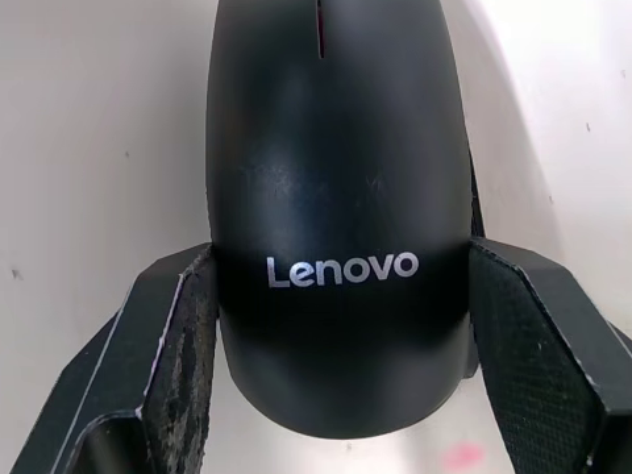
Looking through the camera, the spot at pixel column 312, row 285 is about 0.09 meters away.
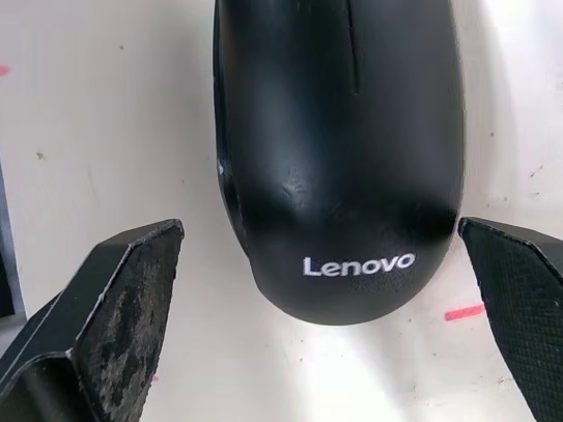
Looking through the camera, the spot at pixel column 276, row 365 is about 0.13 meters away.
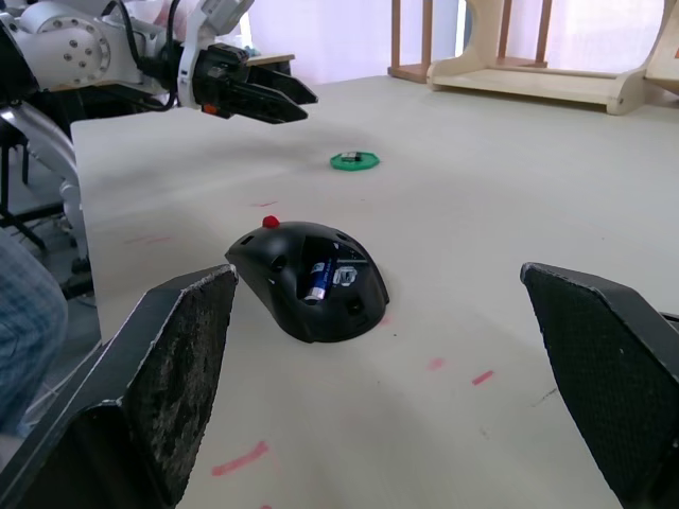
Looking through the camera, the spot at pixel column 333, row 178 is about 0.40 meters away.
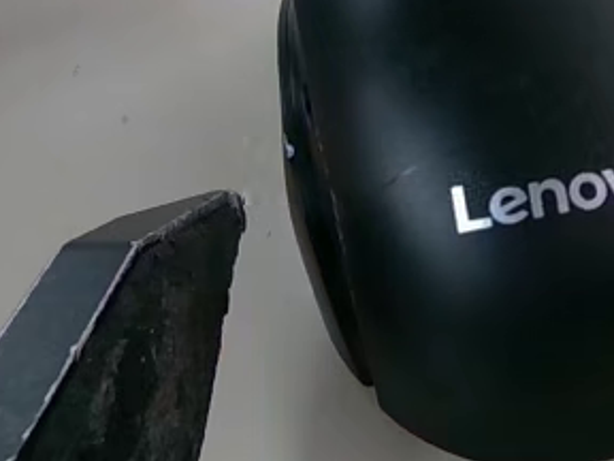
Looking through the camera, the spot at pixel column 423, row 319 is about 0.10 meters away.
